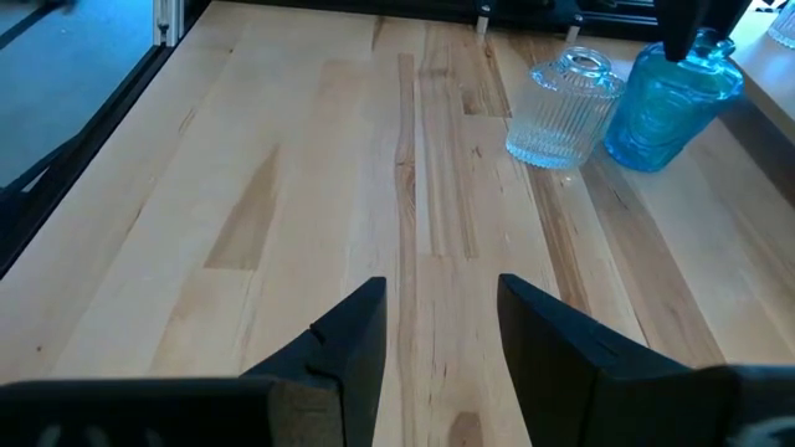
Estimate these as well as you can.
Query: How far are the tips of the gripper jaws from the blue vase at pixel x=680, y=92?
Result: 10.5 inches
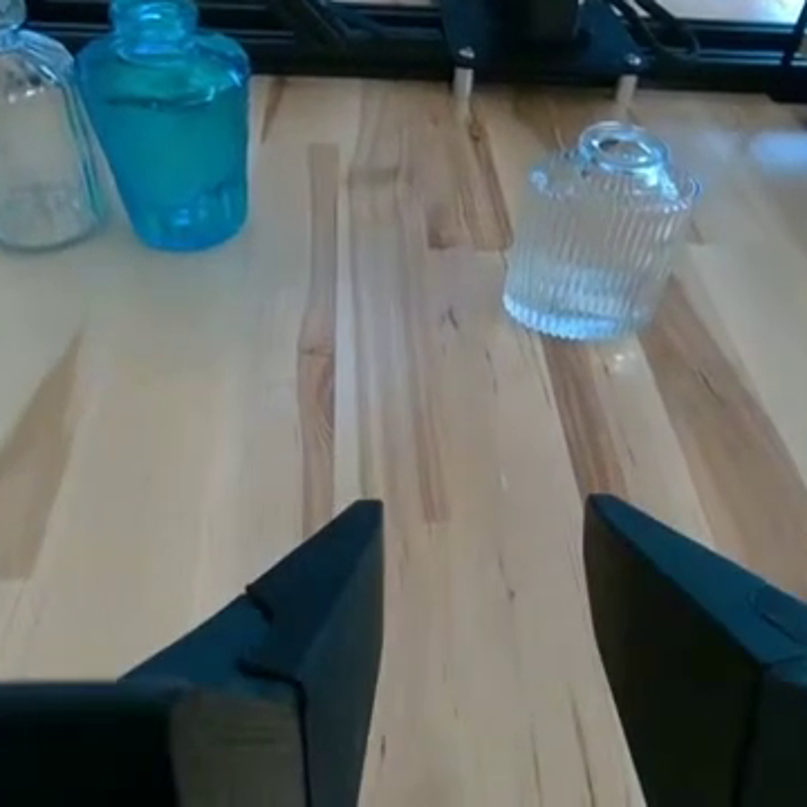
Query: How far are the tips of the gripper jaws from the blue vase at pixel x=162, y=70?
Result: 10.1 inches
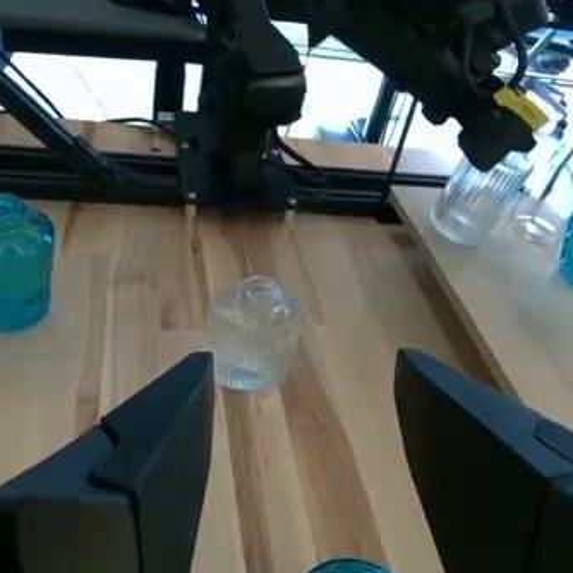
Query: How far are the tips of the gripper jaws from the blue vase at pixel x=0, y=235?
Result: 13.1 inches
